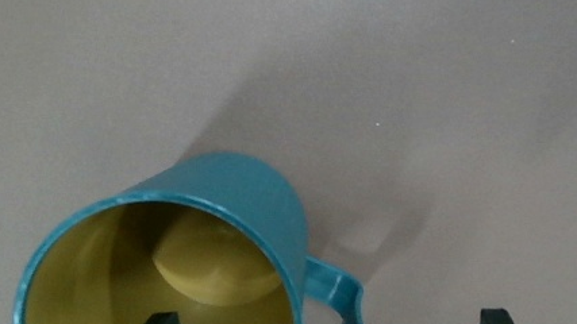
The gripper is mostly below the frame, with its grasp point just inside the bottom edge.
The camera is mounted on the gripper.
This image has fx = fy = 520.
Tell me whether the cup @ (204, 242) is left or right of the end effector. left
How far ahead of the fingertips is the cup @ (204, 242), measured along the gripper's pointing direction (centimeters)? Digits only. 6.2
